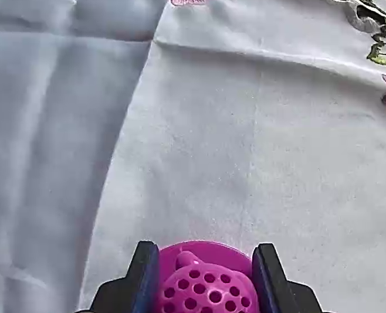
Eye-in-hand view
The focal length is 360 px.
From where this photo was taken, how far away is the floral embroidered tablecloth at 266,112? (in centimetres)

It's 15.5 cm away.

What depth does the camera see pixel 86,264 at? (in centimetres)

12.4 cm, roughly.

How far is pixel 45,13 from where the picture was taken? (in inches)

Around 6.8 in.

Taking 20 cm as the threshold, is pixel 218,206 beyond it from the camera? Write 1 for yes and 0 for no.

0

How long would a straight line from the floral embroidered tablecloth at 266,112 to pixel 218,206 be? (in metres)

0.048 m or so.

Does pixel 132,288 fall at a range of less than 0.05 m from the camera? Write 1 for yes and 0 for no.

0

